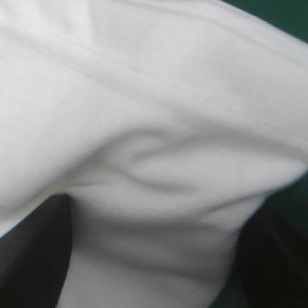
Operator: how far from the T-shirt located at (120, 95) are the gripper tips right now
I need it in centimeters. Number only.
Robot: 4.4
